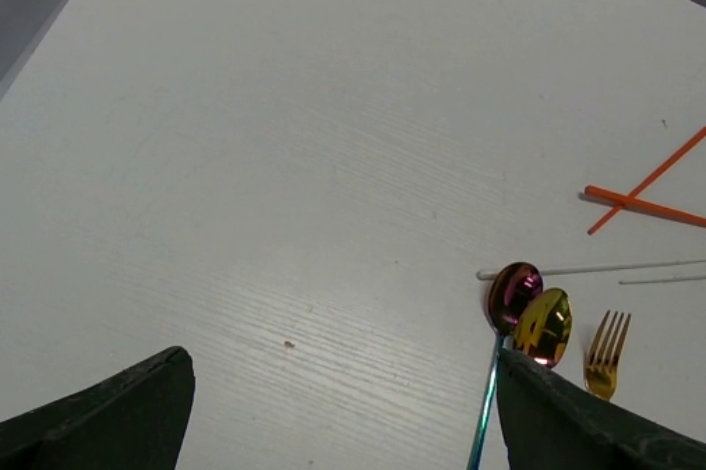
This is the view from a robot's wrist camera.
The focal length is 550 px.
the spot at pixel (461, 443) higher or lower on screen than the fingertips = lower
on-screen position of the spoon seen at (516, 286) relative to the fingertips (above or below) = above
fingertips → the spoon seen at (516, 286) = 277mm
